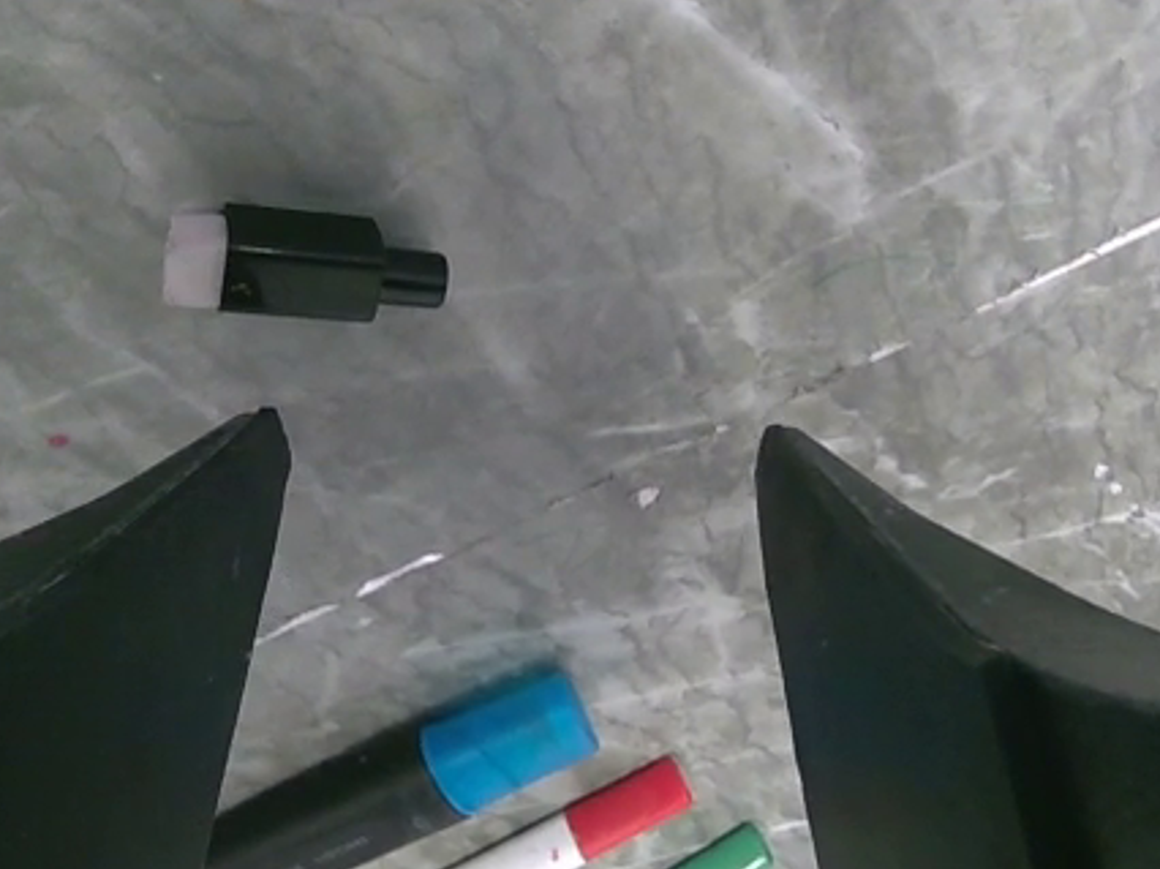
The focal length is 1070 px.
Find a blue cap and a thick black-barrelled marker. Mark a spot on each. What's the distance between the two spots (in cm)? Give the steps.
Blue cap: pixel (521, 731), depth ≈ 22.3 cm
Thick black-barrelled marker: pixel (431, 772), depth ≈ 22.1 cm
Gap in the image plane ≈ 2.0 cm
Depth gap = 22.3 − 22.1 = 0.2 cm
Total distance = √(gap in the image plane² + depth gap²) = √(2.0² + 0.2²) = 2.0 cm
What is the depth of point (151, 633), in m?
0.10
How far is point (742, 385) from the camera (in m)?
0.21
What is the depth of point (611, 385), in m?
0.20
